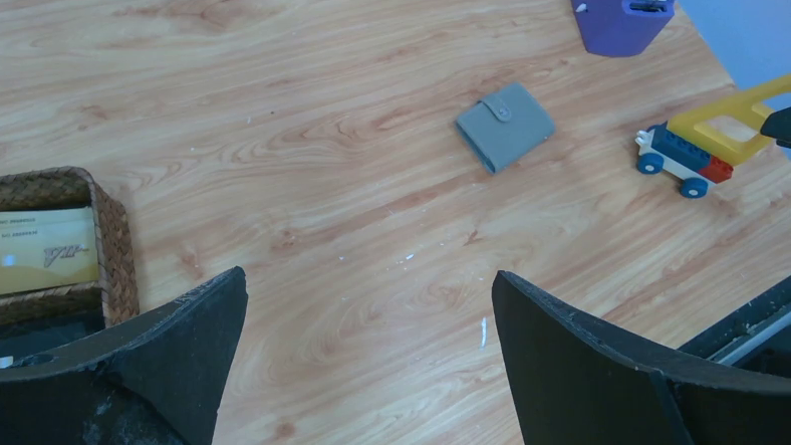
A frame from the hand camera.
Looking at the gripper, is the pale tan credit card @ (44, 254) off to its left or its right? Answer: Left for the pale tan credit card @ (44, 254).
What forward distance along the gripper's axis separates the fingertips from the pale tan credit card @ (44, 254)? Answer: The pale tan credit card @ (44, 254) is 0.122 m ahead.
